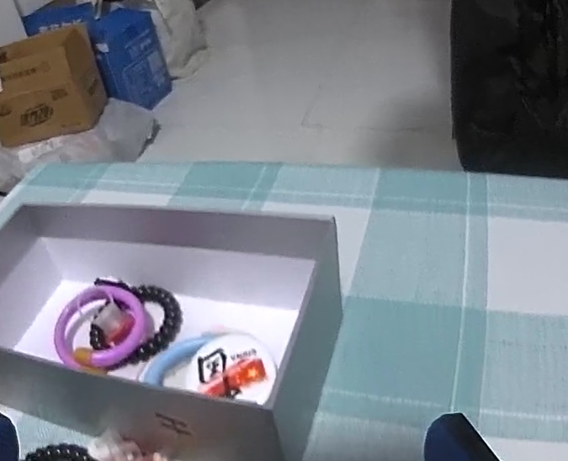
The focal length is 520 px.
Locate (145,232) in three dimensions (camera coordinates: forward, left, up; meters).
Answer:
(0.258, 0.070, -0.001)

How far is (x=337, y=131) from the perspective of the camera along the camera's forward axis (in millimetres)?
1231

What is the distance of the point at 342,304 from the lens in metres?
0.264

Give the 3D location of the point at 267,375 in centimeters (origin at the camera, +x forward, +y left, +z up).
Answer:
(21.7, 0.7, -6.2)

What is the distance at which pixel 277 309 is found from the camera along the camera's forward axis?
0.265 m

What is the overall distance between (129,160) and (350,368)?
109.1 centimetres

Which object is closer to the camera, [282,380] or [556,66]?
[282,380]

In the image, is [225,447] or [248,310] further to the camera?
[248,310]

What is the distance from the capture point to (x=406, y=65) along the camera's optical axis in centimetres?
149.1

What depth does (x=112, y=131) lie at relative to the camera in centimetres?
117.5

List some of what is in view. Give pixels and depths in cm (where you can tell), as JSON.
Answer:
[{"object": "grey box", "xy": [10, 351]}, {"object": "purple ring", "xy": [86, 330]}, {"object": "light blue band", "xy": [174, 359]}, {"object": "white badge", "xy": [229, 368], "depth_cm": 22.2}]

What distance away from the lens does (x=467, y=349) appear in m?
0.231

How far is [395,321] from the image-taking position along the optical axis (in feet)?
0.824

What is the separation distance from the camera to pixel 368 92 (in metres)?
1.371

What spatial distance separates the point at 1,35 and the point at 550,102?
4.282 feet

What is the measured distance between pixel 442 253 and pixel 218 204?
15.2cm

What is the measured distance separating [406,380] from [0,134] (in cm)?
121.6

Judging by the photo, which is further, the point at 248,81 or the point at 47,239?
the point at 248,81
